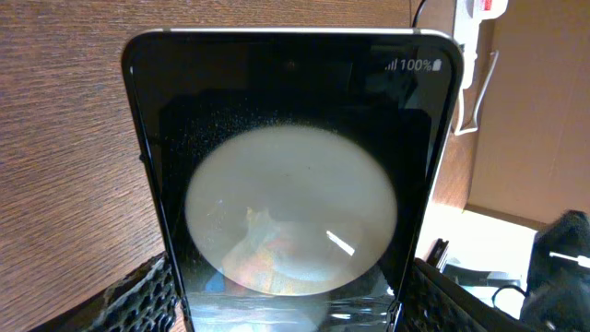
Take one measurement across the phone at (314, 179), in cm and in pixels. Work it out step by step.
True size ≈ 7.7 cm
Edge pixels: (148, 179), (433, 179)
Size in the image = 433 − 148 = 285 px
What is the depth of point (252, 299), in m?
0.096
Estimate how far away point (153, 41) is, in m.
0.066
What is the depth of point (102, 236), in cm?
12.0
